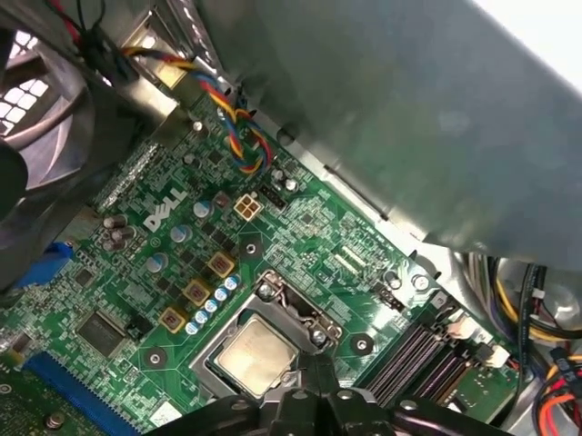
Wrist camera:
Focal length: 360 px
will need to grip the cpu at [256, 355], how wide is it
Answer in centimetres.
approximately 3.0 centimetres

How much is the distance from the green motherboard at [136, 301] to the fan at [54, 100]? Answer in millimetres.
approximately 102 millimetres

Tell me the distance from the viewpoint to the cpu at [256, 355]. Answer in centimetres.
approximately 17.9 centimetres

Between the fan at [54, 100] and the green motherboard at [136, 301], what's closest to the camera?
the fan

